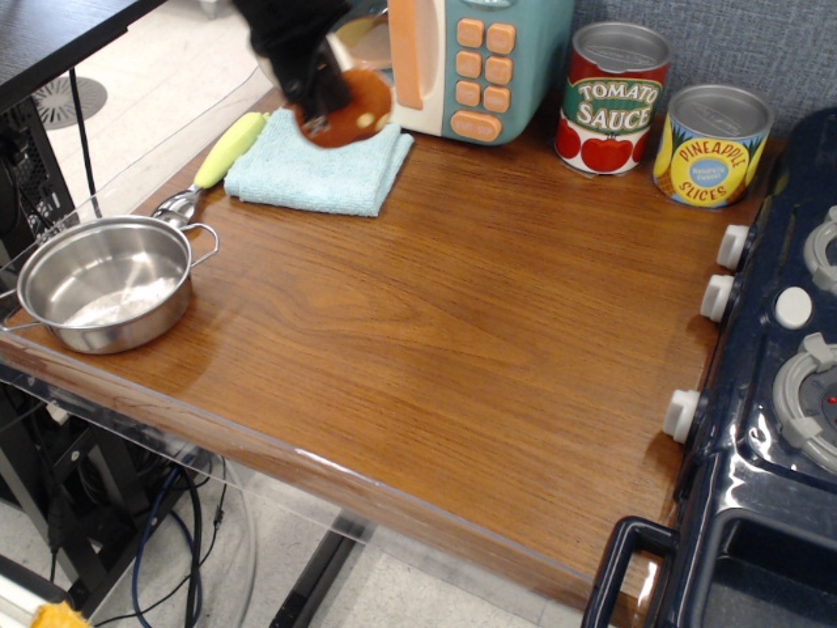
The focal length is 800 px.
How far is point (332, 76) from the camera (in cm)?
39.6
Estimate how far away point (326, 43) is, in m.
0.389
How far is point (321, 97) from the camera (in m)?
0.383
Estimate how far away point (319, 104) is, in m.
0.378
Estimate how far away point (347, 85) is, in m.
0.410
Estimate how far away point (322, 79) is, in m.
0.396
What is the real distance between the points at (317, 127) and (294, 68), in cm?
3.0
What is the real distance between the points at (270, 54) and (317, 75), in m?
0.027
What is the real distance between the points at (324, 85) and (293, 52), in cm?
3.4
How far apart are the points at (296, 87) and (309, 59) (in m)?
0.015
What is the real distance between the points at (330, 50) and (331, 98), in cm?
3.5
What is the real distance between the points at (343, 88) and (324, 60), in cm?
2.4
